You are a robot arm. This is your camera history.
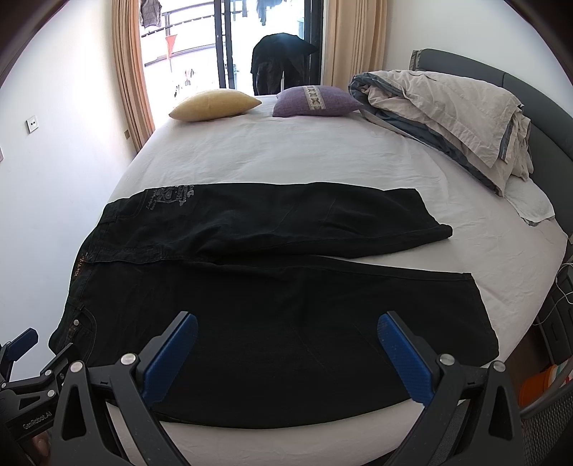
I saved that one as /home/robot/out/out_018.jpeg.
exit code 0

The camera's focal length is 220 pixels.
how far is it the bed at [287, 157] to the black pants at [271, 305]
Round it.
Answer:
~0.41 meters
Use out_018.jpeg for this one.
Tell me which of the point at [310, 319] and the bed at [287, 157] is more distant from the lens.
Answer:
The bed at [287, 157], it's more distant.
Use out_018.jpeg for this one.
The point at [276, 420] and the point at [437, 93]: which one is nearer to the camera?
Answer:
the point at [276, 420]
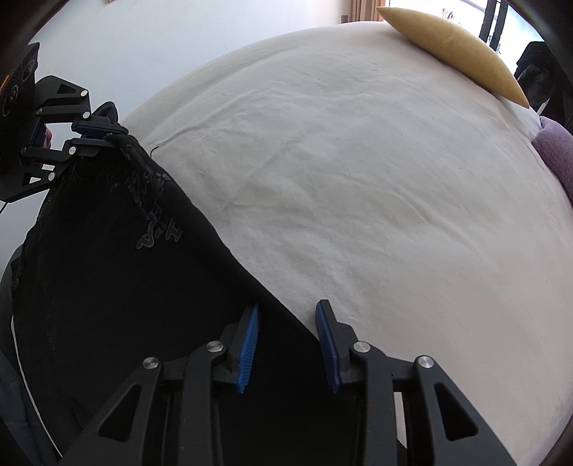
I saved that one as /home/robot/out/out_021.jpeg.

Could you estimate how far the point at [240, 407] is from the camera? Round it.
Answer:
Somewhere near 0.11 meters.
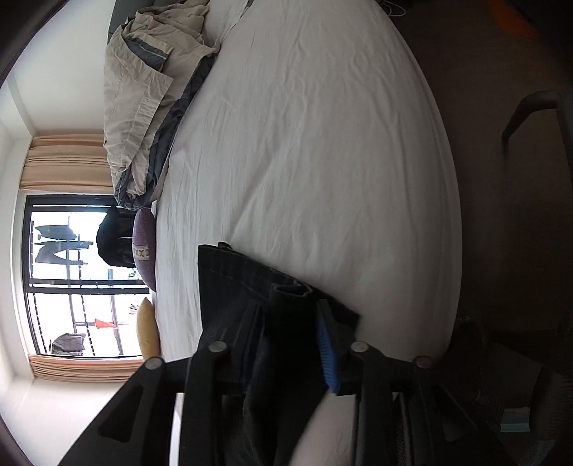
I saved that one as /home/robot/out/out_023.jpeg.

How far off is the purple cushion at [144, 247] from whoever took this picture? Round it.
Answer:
0.86 meters, roughly.
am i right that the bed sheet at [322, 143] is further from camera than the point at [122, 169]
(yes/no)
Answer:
no
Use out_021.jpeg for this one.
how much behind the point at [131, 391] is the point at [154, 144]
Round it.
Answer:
0.15 meters.
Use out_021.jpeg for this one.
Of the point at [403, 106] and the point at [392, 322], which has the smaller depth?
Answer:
Closer: the point at [392, 322]
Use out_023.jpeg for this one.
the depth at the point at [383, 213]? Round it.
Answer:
Roughly 0.10 meters from the viewpoint.
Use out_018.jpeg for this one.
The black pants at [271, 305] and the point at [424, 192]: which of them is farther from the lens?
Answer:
The point at [424, 192] is farther.
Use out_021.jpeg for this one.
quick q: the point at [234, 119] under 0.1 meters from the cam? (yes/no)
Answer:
no
